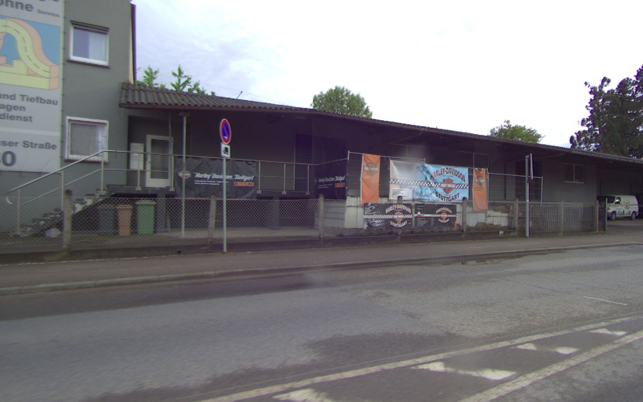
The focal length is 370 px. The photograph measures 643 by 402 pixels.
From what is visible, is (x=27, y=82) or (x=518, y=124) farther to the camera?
(x=518, y=124)

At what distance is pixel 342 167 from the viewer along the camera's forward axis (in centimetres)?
1257

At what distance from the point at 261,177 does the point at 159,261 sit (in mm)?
7890

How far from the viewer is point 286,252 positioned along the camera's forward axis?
937cm

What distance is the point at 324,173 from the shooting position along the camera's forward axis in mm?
13681

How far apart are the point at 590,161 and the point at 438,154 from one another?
1561 cm

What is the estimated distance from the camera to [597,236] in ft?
49.1

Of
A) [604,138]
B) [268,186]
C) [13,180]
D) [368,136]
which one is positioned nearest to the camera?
[13,180]

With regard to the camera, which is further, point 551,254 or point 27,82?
point 27,82

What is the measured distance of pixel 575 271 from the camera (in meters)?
7.93

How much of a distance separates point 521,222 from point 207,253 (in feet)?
47.0

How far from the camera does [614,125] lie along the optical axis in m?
59.1

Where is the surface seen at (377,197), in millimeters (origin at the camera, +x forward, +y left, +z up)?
(13132, -2009, 129)

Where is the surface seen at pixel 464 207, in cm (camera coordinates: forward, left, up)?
(1515, -595, -27)

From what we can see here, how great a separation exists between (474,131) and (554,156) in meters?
9.32

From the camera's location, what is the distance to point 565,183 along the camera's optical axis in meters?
25.5

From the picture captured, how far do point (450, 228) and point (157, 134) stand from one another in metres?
11.6

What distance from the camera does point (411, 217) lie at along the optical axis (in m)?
13.8

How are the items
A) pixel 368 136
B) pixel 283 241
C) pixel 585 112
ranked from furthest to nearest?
pixel 585 112 → pixel 368 136 → pixel 283 241

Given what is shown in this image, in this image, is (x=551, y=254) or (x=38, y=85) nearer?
(x=551, y=254)

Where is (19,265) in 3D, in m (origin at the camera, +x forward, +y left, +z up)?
(7.30, 5.89, -1.21)

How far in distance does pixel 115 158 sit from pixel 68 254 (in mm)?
5827

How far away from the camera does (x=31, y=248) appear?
8.69m
